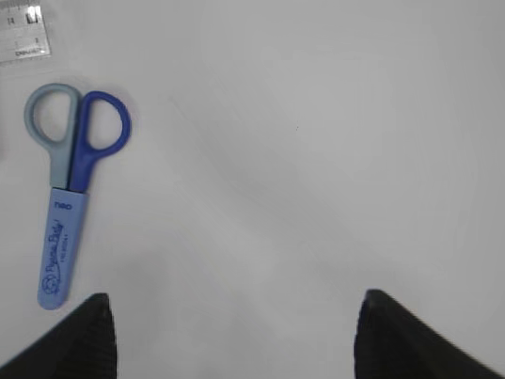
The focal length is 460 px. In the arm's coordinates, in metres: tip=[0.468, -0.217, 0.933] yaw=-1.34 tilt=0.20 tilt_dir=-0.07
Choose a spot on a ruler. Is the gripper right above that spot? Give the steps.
Ruler: at (6, 30)
Where the gripper would land: (213, 193)
Error right in the image ≈ -0.101 m
Error up in the image ≈ 0.084 m
Image right, in the arm's axes = (cos(yaw), sin(yaw)) = (cos(-1.34), sin(-1.34)) = (0.229, -0.973)
Image up, in the arm's axes = (-sin(yaw), cos(yaw)) = (0.973, 0.229)
Move = error right × image right + error up × image up = -0.101 × (0.229, -0.973) + 0.084 × (0.973, 0.229) = (0.059, 0.118) m
Target = tip + move = (0.468, -0.217) + (0.059, 0.118) = (0.527, -0.099) m
Length of the move = √(0.059² + 0.118²) = 0.132 m
Lined up (within 0.02 m)? 0.132 ≥ 0.02, so no
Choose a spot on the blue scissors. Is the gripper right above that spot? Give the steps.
Blue scissors: at (74, 159)
Where the gripper would land: (213, 193)
Error right in the image ≈ -0.074 m
Error up in the image ≈ 0.021 m
Image right, in the arm's axes = (cos(yaw), sin(yaw)) = (cos(-1.34), sin(-1.34)) = (0.229, -0.973)
Image up, in the arm's axes = (-sin(yaw), cos(yaw)) = (0.973, 0.229)
Move = error right × image right + error up × image up = -0.074 × (0.229, -0.973) + 0.021 × (0.973, 0.229) = (0.003, 0.077) m
Target = tip + move = (0.468, -0.217) + (0.003, 0.077) = (0.471, -0.140) m
Length of the move = √(0.003² + 0.077²) = 0.077 m
Lined up (within 0.02 m)? 0.077 ≥ 0.02, so no
